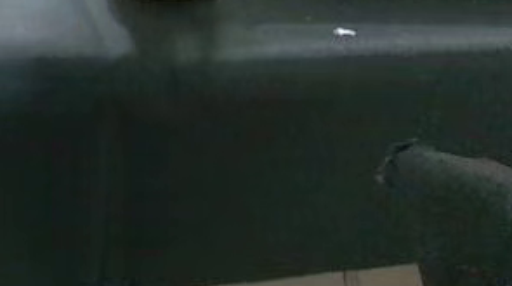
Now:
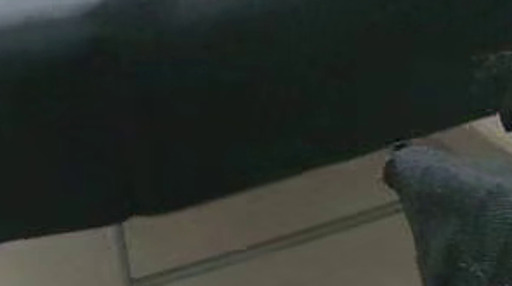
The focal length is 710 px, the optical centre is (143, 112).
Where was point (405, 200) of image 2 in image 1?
on the gripper
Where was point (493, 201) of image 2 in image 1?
on the gripper
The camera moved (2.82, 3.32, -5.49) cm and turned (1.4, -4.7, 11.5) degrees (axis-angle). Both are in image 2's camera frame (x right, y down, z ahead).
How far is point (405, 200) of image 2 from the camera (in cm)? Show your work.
Match in image 1: it moves with the camera, so can't triangulate
Estimated depth ≈ 10.2 cm
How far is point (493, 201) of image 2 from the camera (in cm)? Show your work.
Match in image 1: it moves with the camera, so can't triangulate
Estimated depth ≈ 8.0 cm
